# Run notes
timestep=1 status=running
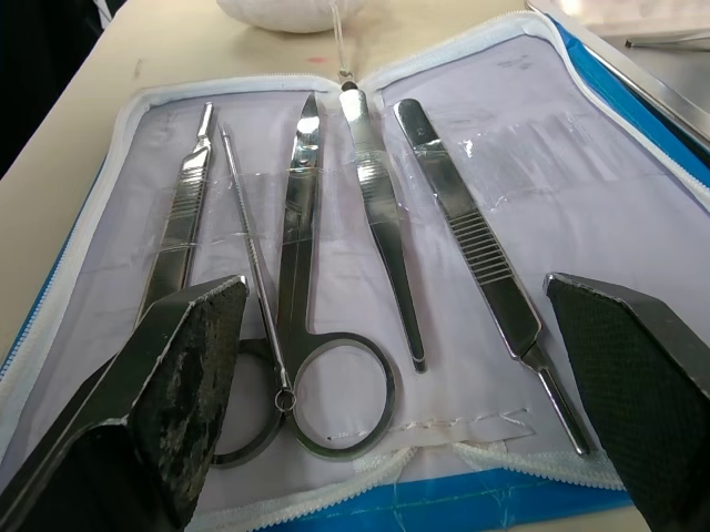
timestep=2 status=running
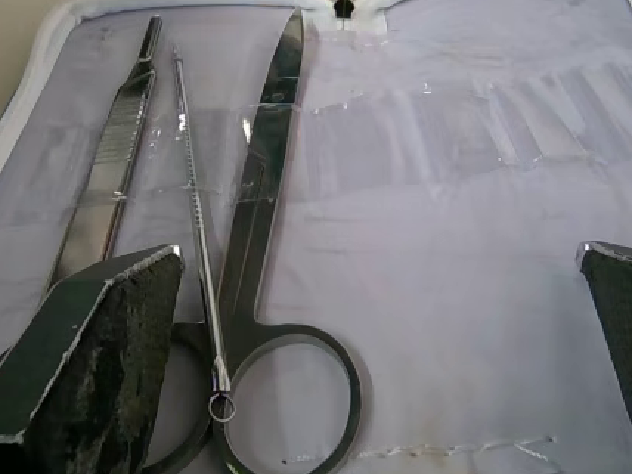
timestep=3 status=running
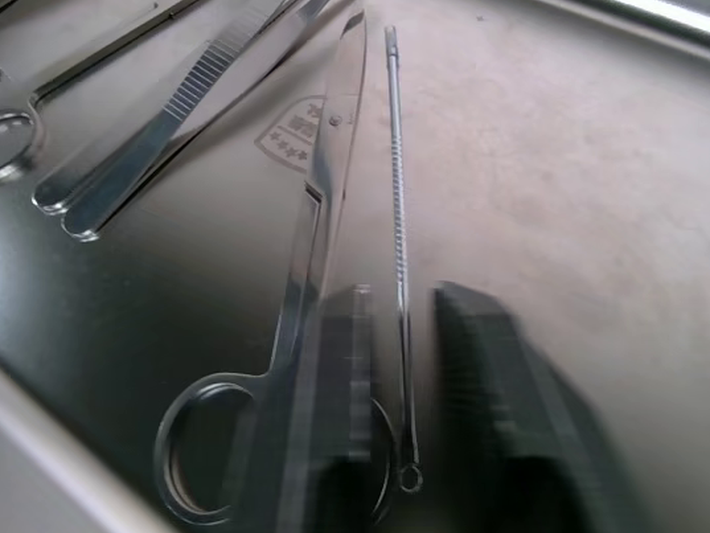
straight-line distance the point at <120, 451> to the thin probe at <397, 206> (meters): 0.073
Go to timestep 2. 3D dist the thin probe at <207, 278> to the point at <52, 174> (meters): 0.056
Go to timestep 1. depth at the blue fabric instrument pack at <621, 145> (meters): 0.129
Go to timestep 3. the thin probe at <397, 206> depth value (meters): 0.116
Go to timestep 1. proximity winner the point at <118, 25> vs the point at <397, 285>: point at <397, 285>
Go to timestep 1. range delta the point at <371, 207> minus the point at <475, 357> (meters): 0.029
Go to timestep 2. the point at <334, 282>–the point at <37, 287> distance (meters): 0.059
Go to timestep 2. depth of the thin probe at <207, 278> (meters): 0.107
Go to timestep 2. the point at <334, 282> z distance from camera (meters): 0.105
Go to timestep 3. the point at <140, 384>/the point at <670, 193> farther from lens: point at <670, 193>
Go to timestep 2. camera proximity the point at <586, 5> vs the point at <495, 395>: point at <495, 395>
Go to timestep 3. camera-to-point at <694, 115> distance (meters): 0.122
